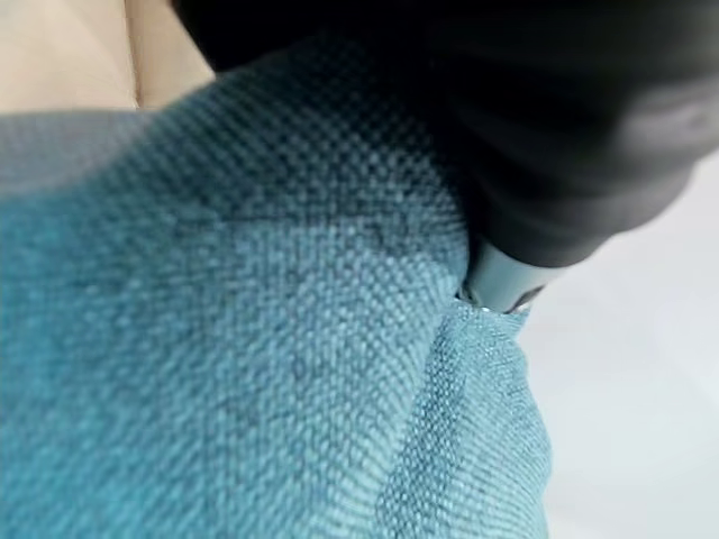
Prompt: i need the depth for the point at (x=570, y=265)
[inches]
Response: 2.8

Prompt: Straight-line distance, the point at (x=588, y=248) to the point at (x=371, y=364) (inches)?
Response: 1.8

Prompt: Is the point at (x=588, y=248) further back in the scene than the point at (x=519, y=370)?
Response: no

Prompt: the camera and the point at (x=371, y=364) more than 4.9 inches apart?
Response: no

Prompt: The point at (x=300, y=200) to the point at (x=570, y=265), how far (inches)?
Response: 2.1

